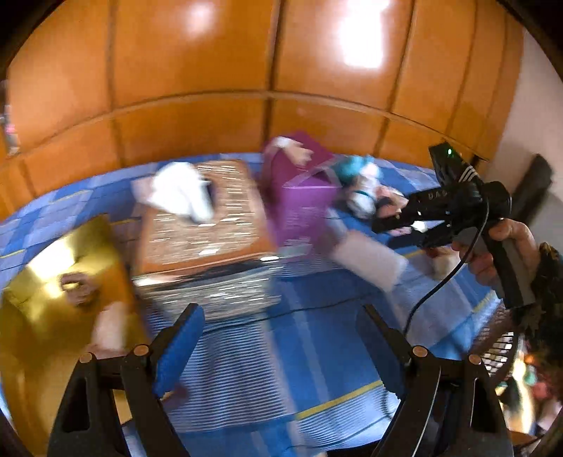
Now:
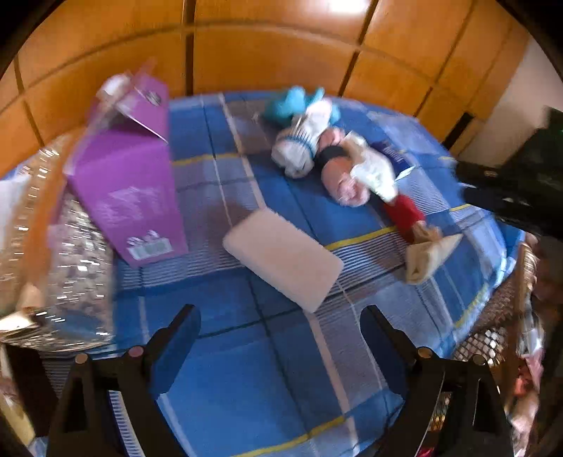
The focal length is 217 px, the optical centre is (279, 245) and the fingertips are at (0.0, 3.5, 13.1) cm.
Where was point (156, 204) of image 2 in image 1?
[316, 219]
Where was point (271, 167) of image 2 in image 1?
[347, 211]
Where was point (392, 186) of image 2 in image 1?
[422, 222]
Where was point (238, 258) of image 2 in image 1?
[341, 263]
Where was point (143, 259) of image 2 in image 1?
[285, 258]
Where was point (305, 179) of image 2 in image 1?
[370, 220]
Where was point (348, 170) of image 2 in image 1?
[395, 212]
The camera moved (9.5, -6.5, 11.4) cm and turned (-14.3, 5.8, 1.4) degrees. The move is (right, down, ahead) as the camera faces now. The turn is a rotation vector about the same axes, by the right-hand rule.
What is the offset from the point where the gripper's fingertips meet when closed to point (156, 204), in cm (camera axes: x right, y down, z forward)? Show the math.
Match in image 1: (316, 219)
Lens distortion: too large to triangulate
Depth ~ 11.9 cm
Right of the camera ~ -7.7 cm
Down from the camera ~ -2.6 cm
Offset = (right, down, depth) - fingertips = (-7.7, -2.6, 11.9) - (0.0, 3.5, 13.1) = (-7.7, -6.1, -1.2) cm
Between the fingers? no
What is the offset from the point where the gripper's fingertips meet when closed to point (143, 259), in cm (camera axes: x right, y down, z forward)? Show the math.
Match in image 1: (285, 258)
Lens distortion: too large to triangulate
Depth ~ 15.8 cm
Right of the camera ~ -11.6 cm
Down from the camera ~ 1.2 cm
Offset = (right, down, depth) - fingertips = (-11.6, 1.2, 15.8) - (0.0, 3.5, 13.1) = (-11.6, -2.3, 2.7) cm
Between the fingers? no
